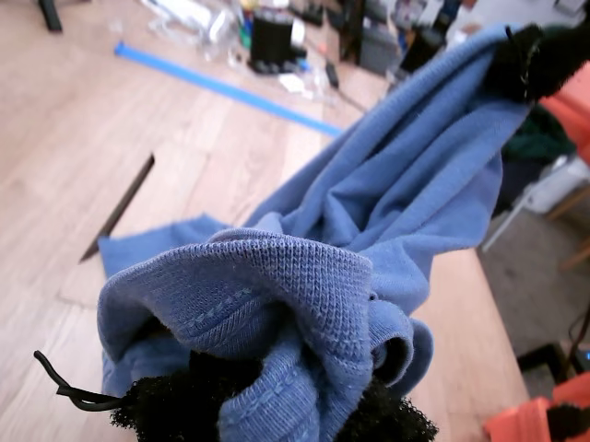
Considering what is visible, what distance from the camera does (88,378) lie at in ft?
0.998

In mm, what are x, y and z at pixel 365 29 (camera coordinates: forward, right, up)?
(1051, 229, 625)

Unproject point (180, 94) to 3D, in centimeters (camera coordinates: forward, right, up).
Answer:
(63.5, -23.0, 24.7)

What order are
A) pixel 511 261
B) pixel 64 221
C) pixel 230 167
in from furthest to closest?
pixel 511 261, pixel 230 167, pixel 64 221

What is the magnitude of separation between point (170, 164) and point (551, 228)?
247.3 centimetres

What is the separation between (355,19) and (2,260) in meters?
1.027

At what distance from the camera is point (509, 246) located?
1835 millimetres

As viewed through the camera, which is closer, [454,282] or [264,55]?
[454,282]

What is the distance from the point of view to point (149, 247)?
39.9cm

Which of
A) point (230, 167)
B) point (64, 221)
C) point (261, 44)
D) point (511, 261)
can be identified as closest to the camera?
point (64, 221)

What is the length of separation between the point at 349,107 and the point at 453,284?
1.676 feet

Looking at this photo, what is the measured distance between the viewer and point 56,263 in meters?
0.361

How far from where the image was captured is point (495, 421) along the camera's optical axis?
362mm

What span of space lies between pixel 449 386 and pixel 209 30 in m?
0.854

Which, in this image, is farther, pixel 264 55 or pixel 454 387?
pixel 264 55

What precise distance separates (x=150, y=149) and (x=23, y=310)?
0.286m

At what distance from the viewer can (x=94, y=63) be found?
2.012 feet

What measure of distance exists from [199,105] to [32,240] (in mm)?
379

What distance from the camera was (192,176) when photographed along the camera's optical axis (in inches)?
20.02

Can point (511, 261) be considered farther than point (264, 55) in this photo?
Yes

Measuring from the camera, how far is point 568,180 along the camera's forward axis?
2025 mm

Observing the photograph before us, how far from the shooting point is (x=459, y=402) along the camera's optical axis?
0.395 meters

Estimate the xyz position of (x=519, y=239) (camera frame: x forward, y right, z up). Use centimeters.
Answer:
(190.9, 133.4, -12.5)
